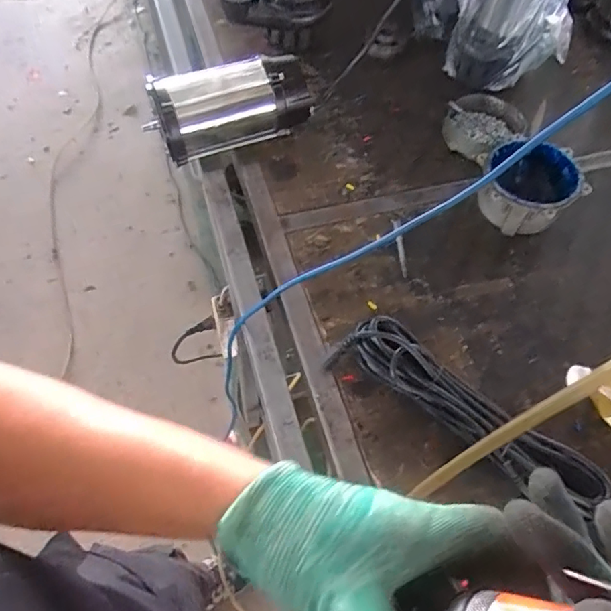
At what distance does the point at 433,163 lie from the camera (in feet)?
2.944

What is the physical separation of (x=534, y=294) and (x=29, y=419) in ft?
2.354

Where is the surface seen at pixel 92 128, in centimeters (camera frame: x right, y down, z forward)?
(-91.8, -76.5, 215.7)

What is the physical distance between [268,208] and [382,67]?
1.595 ft

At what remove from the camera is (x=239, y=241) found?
0.807 metres

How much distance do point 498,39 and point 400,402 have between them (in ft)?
2.377

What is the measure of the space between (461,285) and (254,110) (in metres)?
0.455

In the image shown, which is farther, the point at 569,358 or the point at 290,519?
the point at 569,358

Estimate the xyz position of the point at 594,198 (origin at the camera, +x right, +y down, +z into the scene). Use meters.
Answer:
(0.511, -0.189, 0.882)

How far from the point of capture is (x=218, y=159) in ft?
2.941

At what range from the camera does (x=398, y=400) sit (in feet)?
2.195

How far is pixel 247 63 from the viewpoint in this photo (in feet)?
2.802

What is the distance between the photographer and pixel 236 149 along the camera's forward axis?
888mm

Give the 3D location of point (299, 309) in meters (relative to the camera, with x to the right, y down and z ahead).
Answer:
(-0.008, 0.005, 0.725)

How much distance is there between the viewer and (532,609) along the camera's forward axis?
21.1cm

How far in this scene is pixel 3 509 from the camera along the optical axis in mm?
304

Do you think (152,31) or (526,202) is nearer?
(526,202)

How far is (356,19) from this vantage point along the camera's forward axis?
151.1 cm

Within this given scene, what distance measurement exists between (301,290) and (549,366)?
37.4 centimetres

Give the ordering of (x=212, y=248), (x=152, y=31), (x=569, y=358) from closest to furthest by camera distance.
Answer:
(x=569, y=358) < (x=212, y=248) < (x=152, y=31)

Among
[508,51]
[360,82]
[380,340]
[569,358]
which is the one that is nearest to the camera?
[380,340]

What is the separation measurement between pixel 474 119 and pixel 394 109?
15.6 centimetres
